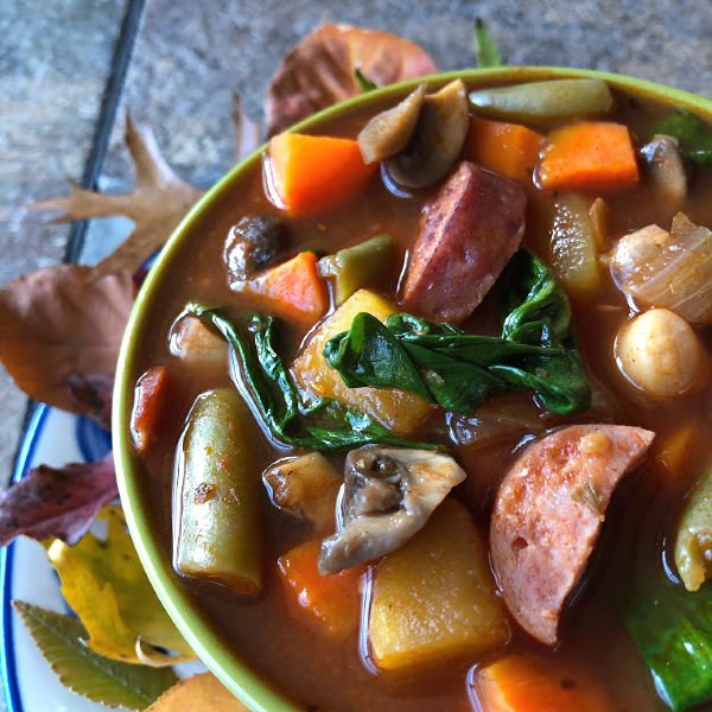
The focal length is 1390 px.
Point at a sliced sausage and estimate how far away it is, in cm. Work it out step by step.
Pixel: (557, 517)
Edges: (514, 615), (597, 425)
Size in pixels = sqrt((597 - 514)^2 + (615 - 425)^2) = 207 px
Physical size ≈ 3.4 cm
Depth = focal length * physical size / size in pixels = 1390 * 3.4 / 207 = 22.8 cm
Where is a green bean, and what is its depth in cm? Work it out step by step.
Pixel: (218, 497)
Edges: (214, 391), (223, 583)
Size in pixels = sqrt((223 - 214)^2 + (583 - 391)^2) = 192 px
Physical size ≈ 3.4 cm
Depth = focal length * physical size / size in pixels = 1390 * 3.4 / 192 = 24.6 cm
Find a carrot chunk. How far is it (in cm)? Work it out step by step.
Pixel: (535, 688)
Edges: (474, 680), (606, 697)
Size in pixels = sqrt((606 - 474)^2 + (697 - 680)^2) = 133 px
Physical size ≈ 2.2 cm
Depth = focal length * physical size / size in pixels = 1390 * 2.2 / 133 = 23.0 cm
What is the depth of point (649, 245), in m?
0.253
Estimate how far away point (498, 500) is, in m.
0.233
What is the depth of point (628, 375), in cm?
24.8
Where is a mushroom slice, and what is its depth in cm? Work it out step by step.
Pixel: (386, 502)
Edges: (319, 565), (439, 453)
Size in pixels = sqrt((439 - 319)^2 + (565 - 453)^2) = 164 px
Physical size ≈ 2.7 cm
Depth = focal length * physical size / size in pixels = 1390 * 2.7 / 164 = 22.9 cm
